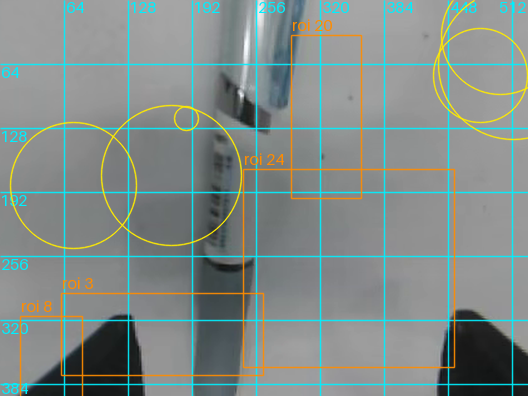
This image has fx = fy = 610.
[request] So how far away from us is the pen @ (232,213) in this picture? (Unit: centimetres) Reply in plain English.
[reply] About 13.7 cm from the camera.
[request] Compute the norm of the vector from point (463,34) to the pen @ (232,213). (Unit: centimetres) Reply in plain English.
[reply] 6.4 cm
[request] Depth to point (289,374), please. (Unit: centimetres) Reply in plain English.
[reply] Estimated at 16.7 cm.
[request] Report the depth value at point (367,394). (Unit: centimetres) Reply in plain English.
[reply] Estimated at 17.0 cm.
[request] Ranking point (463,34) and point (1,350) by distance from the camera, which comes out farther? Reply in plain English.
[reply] Farther: point (1,350)
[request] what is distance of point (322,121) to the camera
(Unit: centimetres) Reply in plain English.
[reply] I'd say 13.9 cm.
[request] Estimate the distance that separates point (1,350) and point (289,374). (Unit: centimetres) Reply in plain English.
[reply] My estimate is 7.5 cm.
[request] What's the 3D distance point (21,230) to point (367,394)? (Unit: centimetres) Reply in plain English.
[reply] Around 10.0 cm, point to point.
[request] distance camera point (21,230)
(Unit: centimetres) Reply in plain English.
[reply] Around 14.9 cm.
